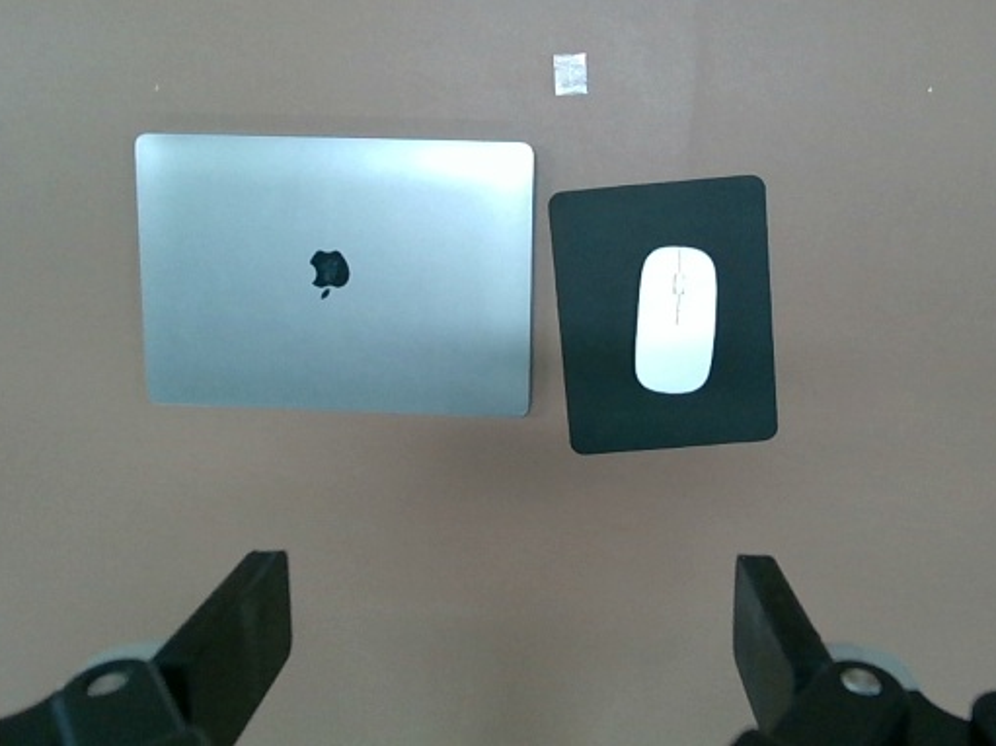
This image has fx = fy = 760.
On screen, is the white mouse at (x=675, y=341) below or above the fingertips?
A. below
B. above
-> B
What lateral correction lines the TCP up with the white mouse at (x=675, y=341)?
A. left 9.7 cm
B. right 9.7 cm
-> B
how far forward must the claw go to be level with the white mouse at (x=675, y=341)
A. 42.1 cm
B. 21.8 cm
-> A
